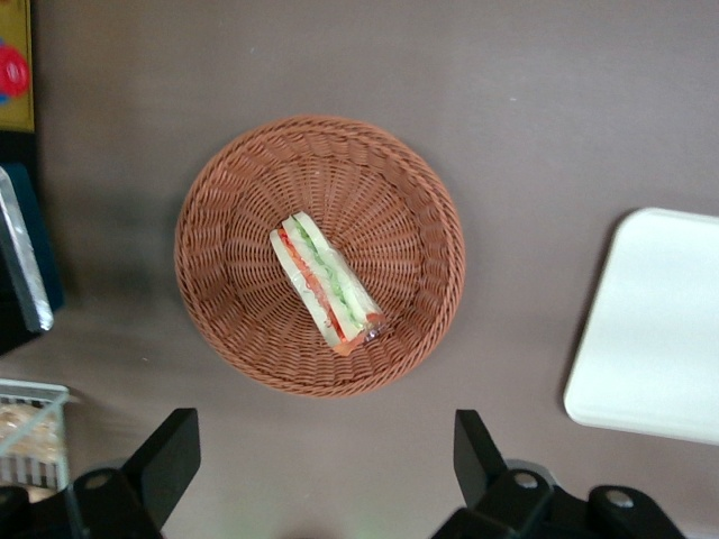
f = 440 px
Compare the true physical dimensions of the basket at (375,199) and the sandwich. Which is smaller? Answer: sandwich
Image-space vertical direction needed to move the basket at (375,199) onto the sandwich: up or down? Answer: down
